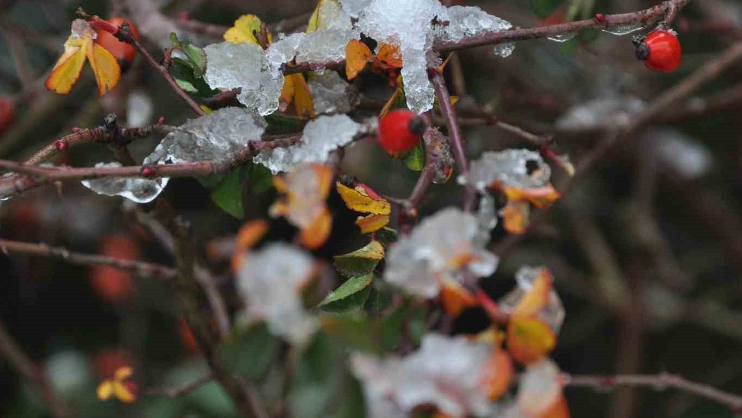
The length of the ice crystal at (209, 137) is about 3.0 cm.
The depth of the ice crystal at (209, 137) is 29.3 cm.
